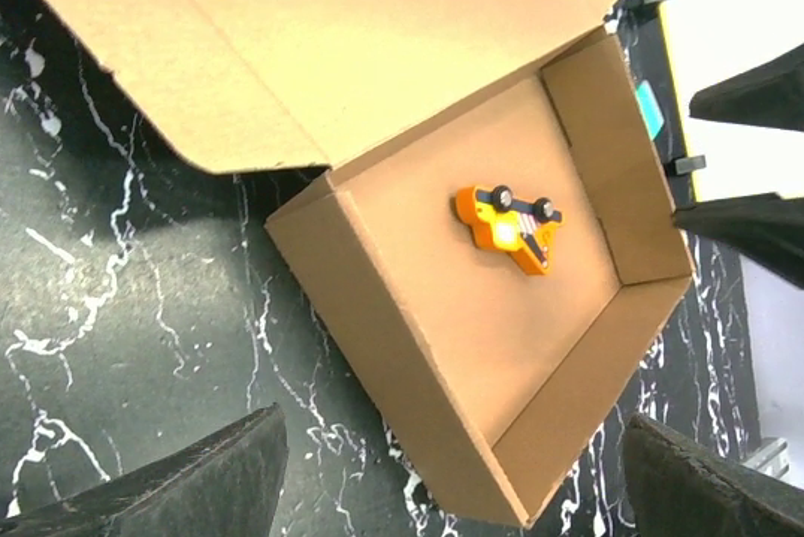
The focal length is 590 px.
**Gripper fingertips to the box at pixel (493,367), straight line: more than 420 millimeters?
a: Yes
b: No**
b: No

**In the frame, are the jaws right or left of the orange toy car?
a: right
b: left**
b: left

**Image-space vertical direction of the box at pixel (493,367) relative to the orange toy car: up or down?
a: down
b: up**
a: down

